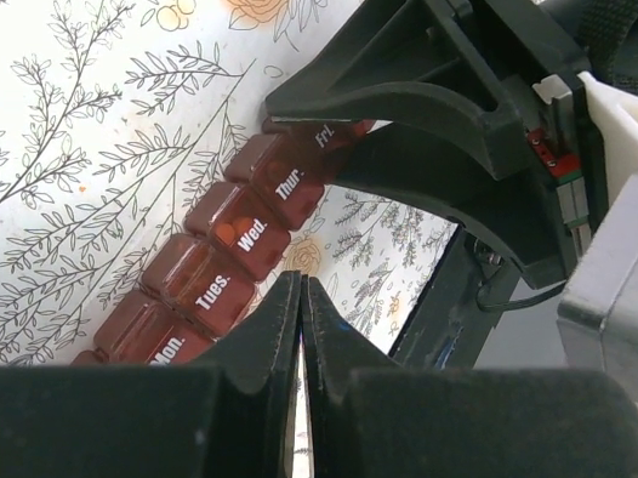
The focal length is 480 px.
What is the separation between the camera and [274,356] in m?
0.083

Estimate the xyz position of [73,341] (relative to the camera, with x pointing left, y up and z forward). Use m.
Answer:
(0.092, -0.038, 0.176)

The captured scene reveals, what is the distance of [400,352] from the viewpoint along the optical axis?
34.4 centimetres

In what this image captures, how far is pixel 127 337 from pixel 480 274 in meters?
0.313

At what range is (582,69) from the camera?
12.5 centimetres

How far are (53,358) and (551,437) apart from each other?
18.3 centimetres

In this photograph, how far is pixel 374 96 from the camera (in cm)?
15.9

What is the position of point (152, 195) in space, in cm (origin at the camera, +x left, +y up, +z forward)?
(6.6, 1.7, 18.7)

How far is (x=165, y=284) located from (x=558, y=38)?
14.9 centimetres

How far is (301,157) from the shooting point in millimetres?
208

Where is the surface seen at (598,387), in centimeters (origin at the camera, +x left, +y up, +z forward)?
(-2.0, -1.1, 3.4)

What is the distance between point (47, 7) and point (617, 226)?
0.572 ft

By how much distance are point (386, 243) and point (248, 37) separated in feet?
0.503

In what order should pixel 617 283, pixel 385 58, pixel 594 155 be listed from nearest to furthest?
pixel 617 283 < pixel 594 155 < pixel 385 58

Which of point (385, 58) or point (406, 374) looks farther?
point (385, 58)

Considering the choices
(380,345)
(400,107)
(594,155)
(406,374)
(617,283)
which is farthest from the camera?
(380,345)

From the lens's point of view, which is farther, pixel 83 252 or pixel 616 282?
pixel 83 252

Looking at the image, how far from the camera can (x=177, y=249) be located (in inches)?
7.17

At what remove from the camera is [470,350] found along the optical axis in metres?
0.419

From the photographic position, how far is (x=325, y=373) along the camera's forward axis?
0.242ft

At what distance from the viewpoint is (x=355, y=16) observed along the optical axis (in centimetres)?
18.7

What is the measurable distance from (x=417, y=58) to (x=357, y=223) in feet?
0.418

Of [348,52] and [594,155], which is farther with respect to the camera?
[348,52]
